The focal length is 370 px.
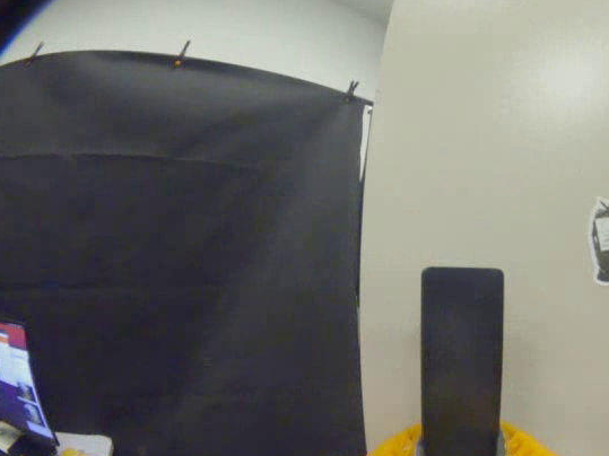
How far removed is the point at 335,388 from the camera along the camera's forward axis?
2.044ft

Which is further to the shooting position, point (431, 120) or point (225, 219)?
point (225, 219)

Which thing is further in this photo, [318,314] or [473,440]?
[318,314]

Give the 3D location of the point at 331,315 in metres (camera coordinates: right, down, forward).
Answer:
(0.046, 0.180, 0.648)

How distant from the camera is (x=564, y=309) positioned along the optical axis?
0.368ft

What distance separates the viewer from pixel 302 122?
0.680m

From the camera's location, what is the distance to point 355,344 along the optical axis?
0.650m

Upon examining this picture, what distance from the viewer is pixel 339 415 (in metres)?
0.615

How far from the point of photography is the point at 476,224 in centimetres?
13.7

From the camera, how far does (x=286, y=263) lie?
0.638 meters

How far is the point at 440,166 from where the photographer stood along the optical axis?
150 mm

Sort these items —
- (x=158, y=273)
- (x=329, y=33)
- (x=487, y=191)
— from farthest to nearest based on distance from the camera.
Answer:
(x=329, y=33) → (x=158, y=273) → (x=487, y=191)

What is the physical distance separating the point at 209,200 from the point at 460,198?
50.9 centimetres

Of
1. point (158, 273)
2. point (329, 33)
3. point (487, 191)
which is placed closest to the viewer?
point (487, 191)

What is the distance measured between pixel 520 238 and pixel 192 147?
1.862 ft

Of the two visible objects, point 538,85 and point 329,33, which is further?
point 329,33

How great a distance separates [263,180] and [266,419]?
473 mm

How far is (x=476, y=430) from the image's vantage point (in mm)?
90

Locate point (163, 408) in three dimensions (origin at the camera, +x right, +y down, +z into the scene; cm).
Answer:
(-25.2, 28.3, 47.6)

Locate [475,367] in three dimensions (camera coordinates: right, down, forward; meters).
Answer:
(0.051, 0.050, 0.096)

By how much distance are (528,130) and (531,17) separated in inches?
3.87

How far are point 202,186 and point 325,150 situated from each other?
0.248 m

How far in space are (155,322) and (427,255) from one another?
0.485 metres
